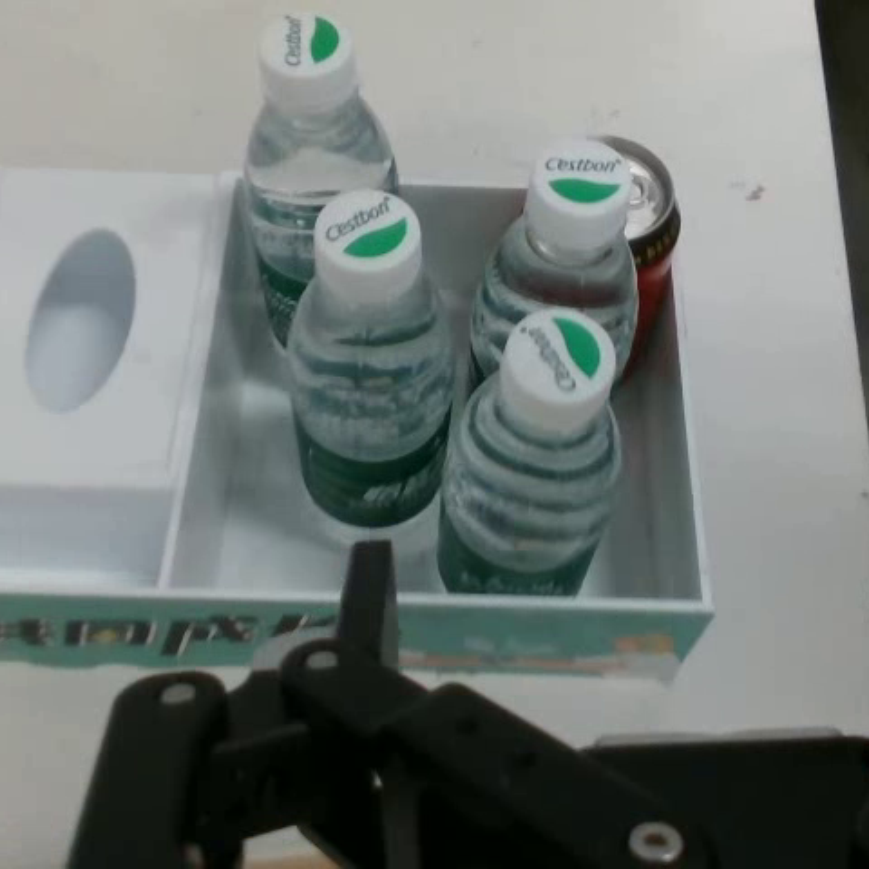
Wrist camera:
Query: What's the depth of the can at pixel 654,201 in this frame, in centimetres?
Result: 42.9 cm.
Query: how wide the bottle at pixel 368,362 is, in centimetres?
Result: 5.7 cm.
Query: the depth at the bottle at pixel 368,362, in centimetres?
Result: 35.1 cm.
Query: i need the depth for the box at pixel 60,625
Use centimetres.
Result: 40.4 cm.
